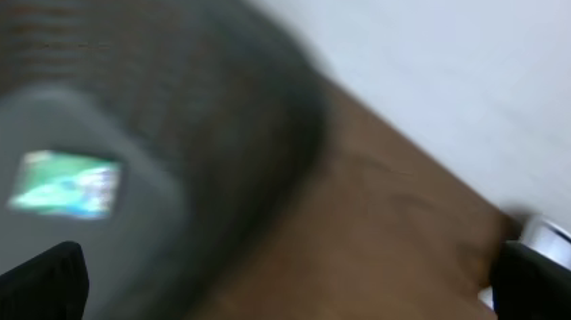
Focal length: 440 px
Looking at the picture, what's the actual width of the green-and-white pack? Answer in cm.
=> 6.3 centimetres
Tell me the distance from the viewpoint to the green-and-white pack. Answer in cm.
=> 42.9 centimetres
